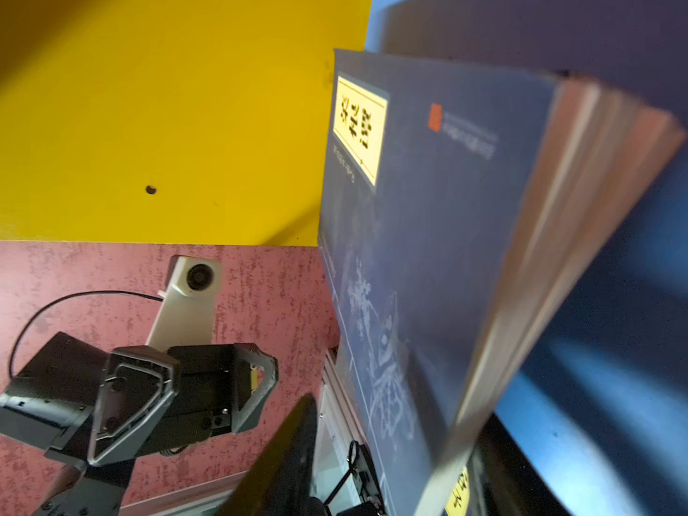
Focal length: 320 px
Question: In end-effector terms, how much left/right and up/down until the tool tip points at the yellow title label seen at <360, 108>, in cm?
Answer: 1 centimetre left; 7 centimetres up.

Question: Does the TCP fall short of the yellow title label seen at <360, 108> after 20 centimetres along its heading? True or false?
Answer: False.

